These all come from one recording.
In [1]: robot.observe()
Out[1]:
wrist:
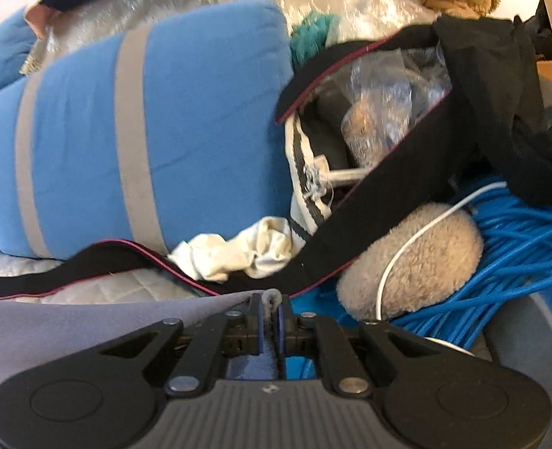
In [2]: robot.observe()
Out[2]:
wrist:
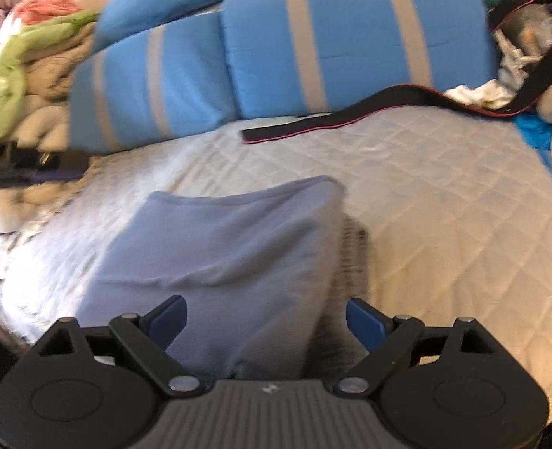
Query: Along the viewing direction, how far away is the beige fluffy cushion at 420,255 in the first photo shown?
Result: 7 in.
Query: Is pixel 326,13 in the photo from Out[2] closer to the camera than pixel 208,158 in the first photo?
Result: No.
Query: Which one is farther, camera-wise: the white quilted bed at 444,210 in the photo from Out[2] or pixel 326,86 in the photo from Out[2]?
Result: Pixel 326,86 in the photo from Out[2].
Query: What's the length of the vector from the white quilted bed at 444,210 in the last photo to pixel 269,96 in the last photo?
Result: 18 in.
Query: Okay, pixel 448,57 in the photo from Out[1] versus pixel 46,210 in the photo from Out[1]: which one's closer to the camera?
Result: Pixel 448,57 in the photo from Out[1].
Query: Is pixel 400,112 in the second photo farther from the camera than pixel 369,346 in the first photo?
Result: Yes.
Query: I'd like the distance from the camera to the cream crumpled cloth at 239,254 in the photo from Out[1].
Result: 12 in.
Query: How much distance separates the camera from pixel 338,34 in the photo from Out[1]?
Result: 11 in.
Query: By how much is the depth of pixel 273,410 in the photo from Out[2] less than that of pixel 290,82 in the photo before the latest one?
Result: 9 in.
